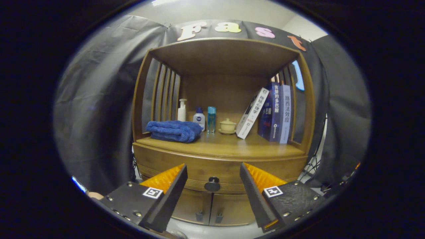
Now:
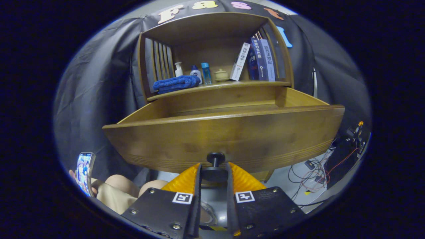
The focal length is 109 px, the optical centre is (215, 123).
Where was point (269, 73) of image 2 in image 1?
[282, 134]
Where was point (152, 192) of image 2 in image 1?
on the gripper
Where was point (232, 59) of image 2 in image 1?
[243, 107]
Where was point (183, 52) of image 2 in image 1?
[192, 85]
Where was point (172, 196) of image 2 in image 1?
on the gripper
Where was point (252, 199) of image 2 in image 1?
on the gripper
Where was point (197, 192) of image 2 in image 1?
on the gripper
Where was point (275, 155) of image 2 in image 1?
out of view
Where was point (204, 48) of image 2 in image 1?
[216, 86]
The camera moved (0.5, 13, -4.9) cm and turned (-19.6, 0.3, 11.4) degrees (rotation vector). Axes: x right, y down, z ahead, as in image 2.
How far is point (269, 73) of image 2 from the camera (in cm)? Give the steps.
In image 1: (282, 134)
Lens distortion: too large to triangulate
Estimated depth ≈ 39.1 cm
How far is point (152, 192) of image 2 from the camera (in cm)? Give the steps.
In image 1: it moves with the camera, so can't triangulate
Estimated depth ≈ 5.9 cm
